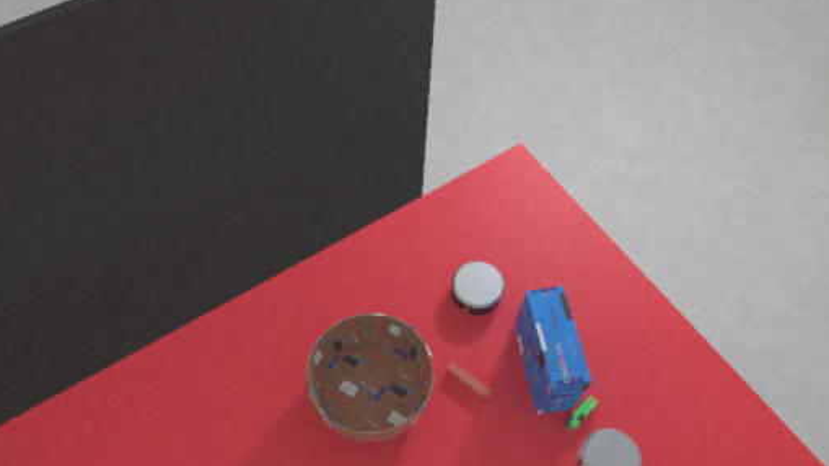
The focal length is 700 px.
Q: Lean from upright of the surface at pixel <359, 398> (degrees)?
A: approximately 90°
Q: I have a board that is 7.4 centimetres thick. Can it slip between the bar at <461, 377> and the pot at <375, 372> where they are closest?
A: no
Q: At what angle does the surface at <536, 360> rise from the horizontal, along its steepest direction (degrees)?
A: approximately 89°
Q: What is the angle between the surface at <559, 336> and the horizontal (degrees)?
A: approximately 0°
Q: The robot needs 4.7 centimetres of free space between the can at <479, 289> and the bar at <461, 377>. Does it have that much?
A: yes
